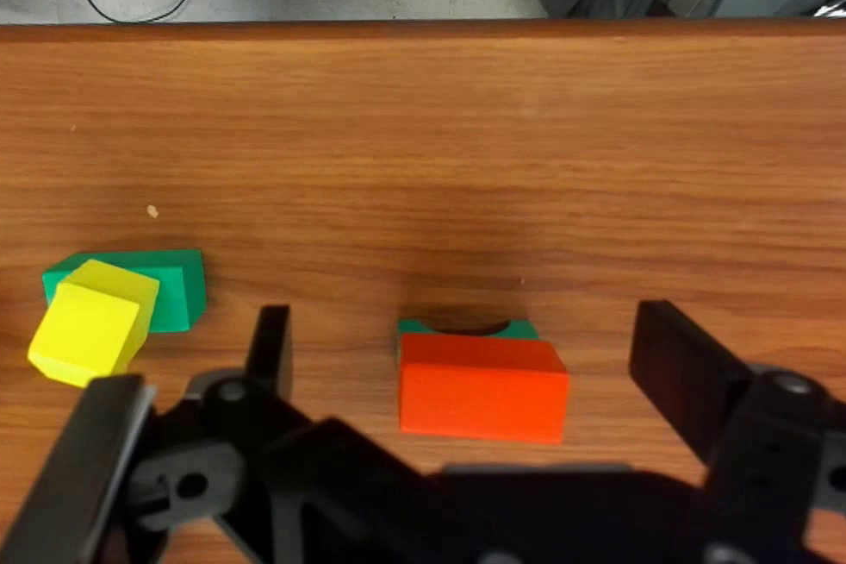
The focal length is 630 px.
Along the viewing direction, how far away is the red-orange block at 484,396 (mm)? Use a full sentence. The range from the camera to the red-orange block at 484,396 is 240mm.
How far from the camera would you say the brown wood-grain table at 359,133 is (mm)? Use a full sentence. The brown wood-grain table at 359,133 is at a depth of 273mm.
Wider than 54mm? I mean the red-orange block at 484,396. no
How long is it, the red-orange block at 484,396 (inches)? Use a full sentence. At its longest, the red-orange block at 484,396 measures roughly 2.5in.
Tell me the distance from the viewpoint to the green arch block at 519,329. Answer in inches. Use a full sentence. The depth of the green arch block at 519,329 is 11.2in.
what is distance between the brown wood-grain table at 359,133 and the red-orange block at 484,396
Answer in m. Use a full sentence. The brown wood-grain table at 359,133 and the red-orange block at 484,396 sit about 0.121m from each other.
